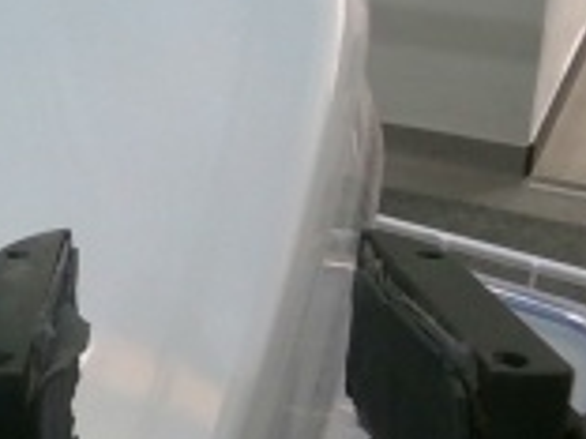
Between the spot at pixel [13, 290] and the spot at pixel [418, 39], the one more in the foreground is the spot at pixel [13, 290].
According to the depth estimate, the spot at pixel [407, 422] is 0.09m from the camera.
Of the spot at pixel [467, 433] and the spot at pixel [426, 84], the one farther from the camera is the spot at pixel [426, 84].
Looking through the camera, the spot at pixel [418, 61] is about 1.77m away.
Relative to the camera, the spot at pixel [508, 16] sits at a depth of 1.65m.
